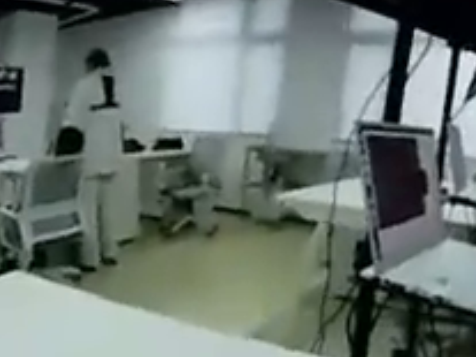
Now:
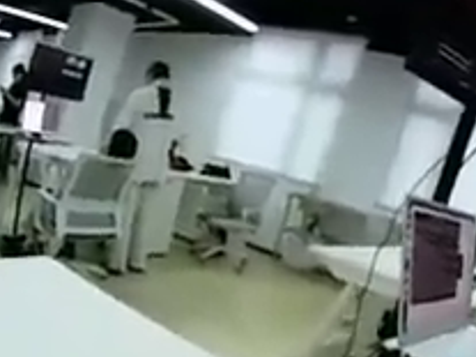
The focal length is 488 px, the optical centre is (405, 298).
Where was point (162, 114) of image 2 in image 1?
[108, 102]
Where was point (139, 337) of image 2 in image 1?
[121, 325]
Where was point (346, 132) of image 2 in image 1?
[290, 76]
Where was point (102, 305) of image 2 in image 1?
[80, 304]
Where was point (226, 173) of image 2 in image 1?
[179, 144]
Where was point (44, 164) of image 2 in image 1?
out of view
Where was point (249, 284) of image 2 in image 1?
[222, 246]
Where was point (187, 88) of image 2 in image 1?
[125, 70]
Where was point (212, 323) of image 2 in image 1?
[196, 293]
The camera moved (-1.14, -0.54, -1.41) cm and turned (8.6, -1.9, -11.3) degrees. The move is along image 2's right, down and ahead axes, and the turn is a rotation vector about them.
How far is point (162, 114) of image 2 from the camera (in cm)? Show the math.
Match in image 1: (108, 102)
Lens distortion: too large to triangulate
Estimated depth ≈ 308.1 cm
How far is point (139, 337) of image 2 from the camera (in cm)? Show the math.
Match in image 1: (121, 325)
Lens distortion: too large to triangulate
Estimated depth ≈ 75.8 cm
